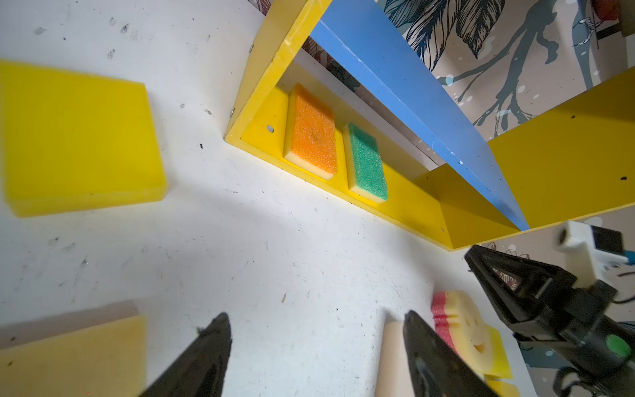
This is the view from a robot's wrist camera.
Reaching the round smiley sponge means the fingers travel 221 millimeters right, 228 millimeters down and 146 millimeters forward.
